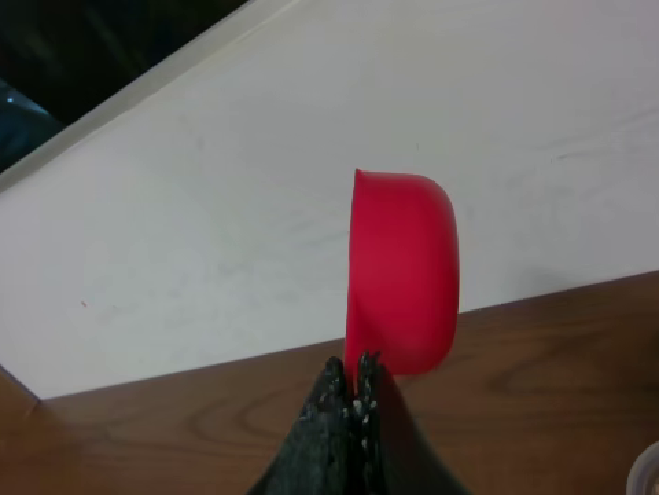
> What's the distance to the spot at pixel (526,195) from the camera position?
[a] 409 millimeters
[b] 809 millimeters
a
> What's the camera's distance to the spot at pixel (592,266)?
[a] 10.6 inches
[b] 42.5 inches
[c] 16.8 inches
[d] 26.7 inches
c
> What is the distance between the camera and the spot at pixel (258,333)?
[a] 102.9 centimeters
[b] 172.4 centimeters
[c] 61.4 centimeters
c
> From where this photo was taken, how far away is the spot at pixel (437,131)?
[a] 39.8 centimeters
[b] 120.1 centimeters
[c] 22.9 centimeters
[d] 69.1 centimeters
a
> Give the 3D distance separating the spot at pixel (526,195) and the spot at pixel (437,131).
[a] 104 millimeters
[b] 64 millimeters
a
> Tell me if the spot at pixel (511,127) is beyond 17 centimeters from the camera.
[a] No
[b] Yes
b
